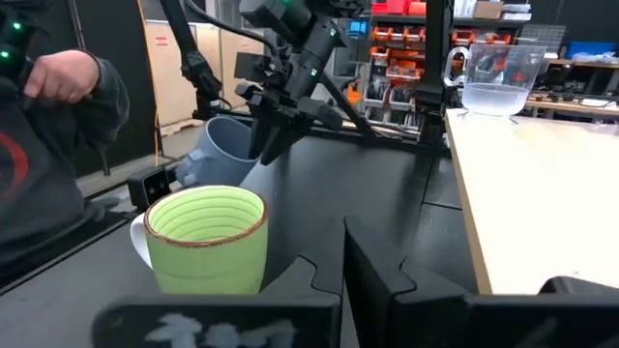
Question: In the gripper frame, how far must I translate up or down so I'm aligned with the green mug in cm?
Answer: Down: 8.8 cm.

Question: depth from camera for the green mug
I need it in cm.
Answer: 27.6 cm.

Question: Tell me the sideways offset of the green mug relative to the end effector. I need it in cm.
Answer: Left: 10.7 cm.

